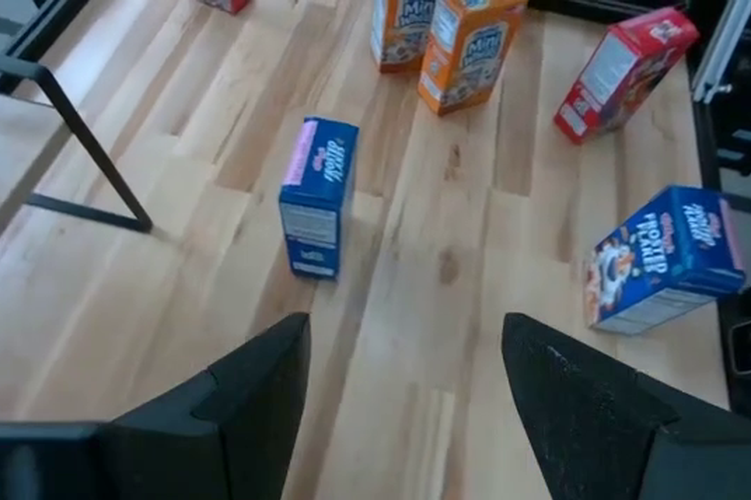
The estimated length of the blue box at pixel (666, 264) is 12.3 centimeters.
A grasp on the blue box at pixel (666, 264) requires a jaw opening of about 8.3 centimeters.
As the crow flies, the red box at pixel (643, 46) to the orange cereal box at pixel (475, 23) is 14.7 centimeters.
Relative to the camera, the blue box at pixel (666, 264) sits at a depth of 31.2 centimeters.
